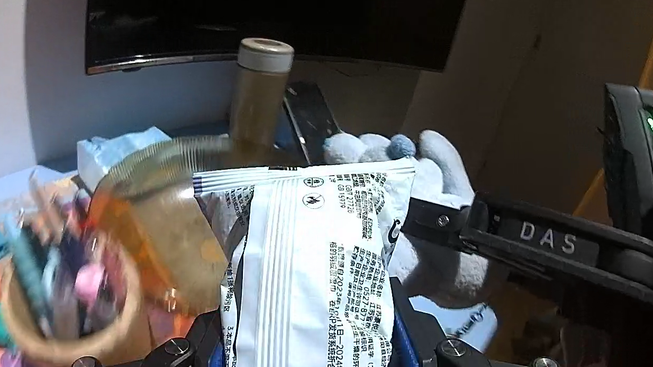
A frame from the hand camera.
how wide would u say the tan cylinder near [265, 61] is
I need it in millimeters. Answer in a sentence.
Measured across, the tan cylinder near [265, 61] comes to 65mm.
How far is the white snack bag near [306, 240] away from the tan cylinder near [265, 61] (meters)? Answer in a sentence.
The vector from the white snack bag near [306, 240] to the tan cylinder near [265, 61] has a length of 0.336m.
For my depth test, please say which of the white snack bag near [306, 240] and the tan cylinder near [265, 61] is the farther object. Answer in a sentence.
Between the white snack bag near [306, 240] and the tan cylinder near [265, 61], the object deeper in the scene is the tan cylinder.
